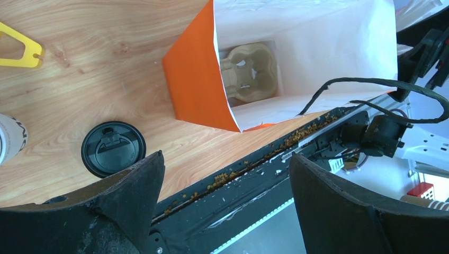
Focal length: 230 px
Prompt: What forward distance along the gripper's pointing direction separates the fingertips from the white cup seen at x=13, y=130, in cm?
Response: 9.3 cm.

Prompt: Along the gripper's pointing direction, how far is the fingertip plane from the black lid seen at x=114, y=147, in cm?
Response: 12.5 cm.

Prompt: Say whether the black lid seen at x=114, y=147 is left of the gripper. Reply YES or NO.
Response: YES.

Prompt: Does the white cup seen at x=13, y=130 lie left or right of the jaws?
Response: Left.

